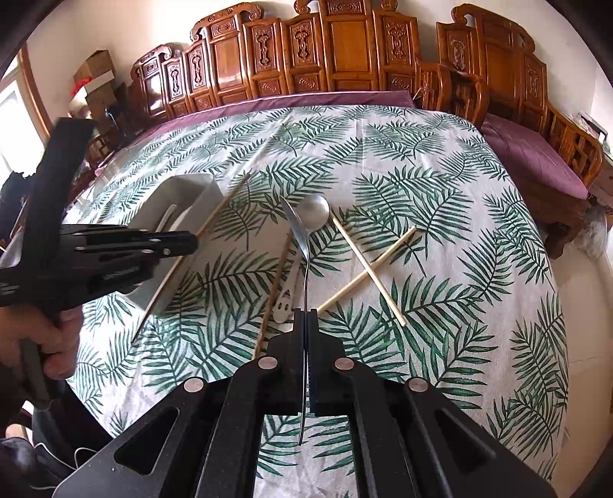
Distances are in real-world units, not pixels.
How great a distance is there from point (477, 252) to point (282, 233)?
0.804ft

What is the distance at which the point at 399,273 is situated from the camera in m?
0.233

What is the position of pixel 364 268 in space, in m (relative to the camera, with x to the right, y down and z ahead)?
(0.063, 0.010, 0.244)

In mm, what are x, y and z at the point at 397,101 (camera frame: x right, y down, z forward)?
(398, -680, 800)

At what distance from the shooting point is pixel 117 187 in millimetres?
514

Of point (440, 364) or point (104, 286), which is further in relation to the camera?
point (440, 364)

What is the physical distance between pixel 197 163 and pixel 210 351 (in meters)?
0.414

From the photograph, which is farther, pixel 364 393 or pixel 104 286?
pixel 104 286

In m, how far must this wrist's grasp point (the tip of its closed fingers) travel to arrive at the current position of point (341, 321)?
0.094

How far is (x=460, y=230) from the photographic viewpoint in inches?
9.92

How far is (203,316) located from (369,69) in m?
1.259

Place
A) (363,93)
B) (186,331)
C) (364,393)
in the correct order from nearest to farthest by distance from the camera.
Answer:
(364,393) → (186,331) → (363,93)

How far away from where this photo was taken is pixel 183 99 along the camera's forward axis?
46.89 inches

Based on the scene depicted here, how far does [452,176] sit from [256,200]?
0.317m

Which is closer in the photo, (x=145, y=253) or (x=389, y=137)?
(x=145, y=253)

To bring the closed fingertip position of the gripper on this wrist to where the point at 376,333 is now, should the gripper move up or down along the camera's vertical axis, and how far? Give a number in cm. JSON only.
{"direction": "down", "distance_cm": 3.2}

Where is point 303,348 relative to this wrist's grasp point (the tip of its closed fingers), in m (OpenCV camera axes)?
(-0.002, 0.000, -0.037)

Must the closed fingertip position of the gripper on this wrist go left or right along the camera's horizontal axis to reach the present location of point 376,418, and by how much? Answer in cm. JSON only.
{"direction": "right", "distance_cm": 2.0}

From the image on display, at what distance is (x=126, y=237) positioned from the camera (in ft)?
0.528

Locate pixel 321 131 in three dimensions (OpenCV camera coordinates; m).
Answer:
(0.035, -0.271, 0.450)

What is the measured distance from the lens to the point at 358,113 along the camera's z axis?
0.489 metres

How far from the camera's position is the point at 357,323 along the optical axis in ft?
0.691

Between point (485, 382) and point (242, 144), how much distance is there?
57.9cm

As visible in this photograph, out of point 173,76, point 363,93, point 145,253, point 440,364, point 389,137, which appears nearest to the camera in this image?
point 145,253

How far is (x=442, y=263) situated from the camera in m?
0.231

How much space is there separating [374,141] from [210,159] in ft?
1.132

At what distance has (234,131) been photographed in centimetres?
53.5
